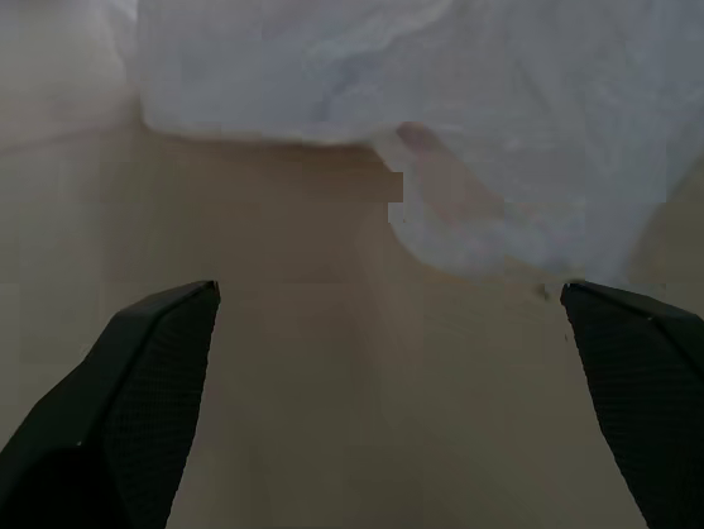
(1) What's the depth of pixel (702, 439) in this frame? A rough figure will do. Spell it out.
Solution: six centimetres
(2) Depth check: is pixel (92, 368) in front of pixel (617, 451) from the camera's point of view?
Solution: yes
(3) Which is the closer of the two, pixel (173, 476) or pixel (576, 324)?
Solution: pixel (173, 476)
(4) How far away from the viewer does pixel (642, 306) sit? A rough figure will do. Spell it out.
Solution: eight centimetres
